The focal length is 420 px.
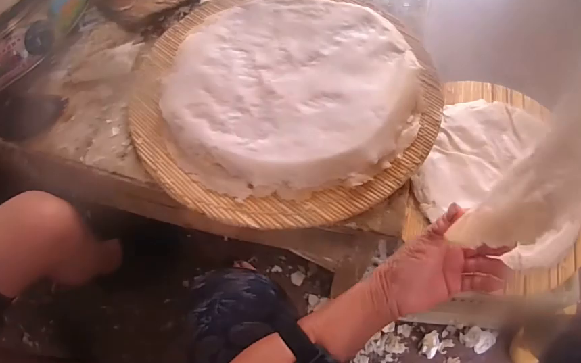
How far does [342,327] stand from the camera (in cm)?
36.9

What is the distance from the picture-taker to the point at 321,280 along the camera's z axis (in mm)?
890

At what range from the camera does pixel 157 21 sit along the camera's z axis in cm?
63.1

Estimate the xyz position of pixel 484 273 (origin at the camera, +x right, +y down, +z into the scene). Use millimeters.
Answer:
(195, 98, 386)

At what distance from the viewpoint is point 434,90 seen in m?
0.54

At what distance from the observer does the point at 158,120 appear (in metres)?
0.52

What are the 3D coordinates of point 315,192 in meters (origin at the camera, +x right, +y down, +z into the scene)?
(0.029, 0.012, 0.466)

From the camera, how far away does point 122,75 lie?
569 mm

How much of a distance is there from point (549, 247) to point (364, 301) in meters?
0.43

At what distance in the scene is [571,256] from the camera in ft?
2.01

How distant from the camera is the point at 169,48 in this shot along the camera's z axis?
0.58 meters

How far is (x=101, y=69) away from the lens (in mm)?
572

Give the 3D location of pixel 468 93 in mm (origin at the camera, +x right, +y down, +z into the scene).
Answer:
(366, -183, 789)
